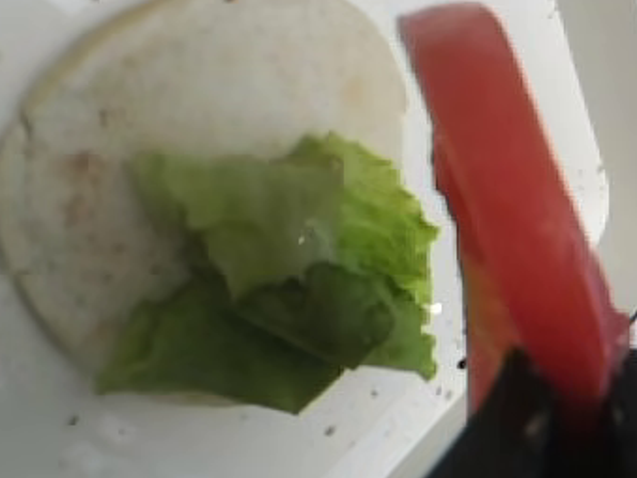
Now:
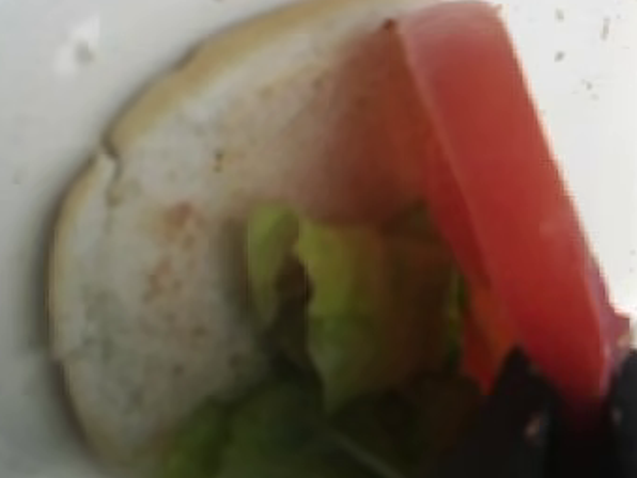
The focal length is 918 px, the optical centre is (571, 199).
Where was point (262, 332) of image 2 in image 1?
[172, 246]
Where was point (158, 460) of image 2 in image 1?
[107, 346]
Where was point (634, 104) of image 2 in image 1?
[544, 40]
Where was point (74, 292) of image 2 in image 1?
[14, 225]
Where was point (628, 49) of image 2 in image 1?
out of view
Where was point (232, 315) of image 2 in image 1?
[143, 234]
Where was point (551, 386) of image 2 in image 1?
on the gripper
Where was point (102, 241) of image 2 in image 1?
[26, 186]
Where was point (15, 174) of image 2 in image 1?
out of view
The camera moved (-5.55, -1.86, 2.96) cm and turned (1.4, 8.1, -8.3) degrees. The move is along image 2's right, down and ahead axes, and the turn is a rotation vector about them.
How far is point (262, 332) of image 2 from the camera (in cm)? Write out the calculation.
In image 1: (172, 246)
Lens distortion: small
Without the rotation = (172, 246) rotated by (-1.4, -8.1, 8.3) degrees = (2, 200)
Shift in x = 2 - 262 = -260 px
Pixels from centre = 2 - 571 = -569 px
Depth = (focal length * move right - pixels from centre * move ahead) / shift = (918 * (-5.55) - (-569) * 2.96) / (-260) = (-5094.9 - (-1684.24)) / (-260) = -3410.66 / (-260) = 13.1 cm
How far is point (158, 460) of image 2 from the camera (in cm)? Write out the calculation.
In image 1: (107, 346)
Lens distortion: small
Without the rotation = (107, 346) rotated by (-1.4, -8.1, 8.3) degrees = (-92, 298)
Shift in x = -92 - 158 = -250 px
Pixels from centre = -92 - 571 = -663 px
Depth = (focal length * move right - pixels from centre * move ahead) / shift = (918 * (-5.55) - (-663) * 2.96) / (-250) = (-5094.9 - (-1962.48)) / (-250) = -3132.42 / (-250) = 12.5 cm
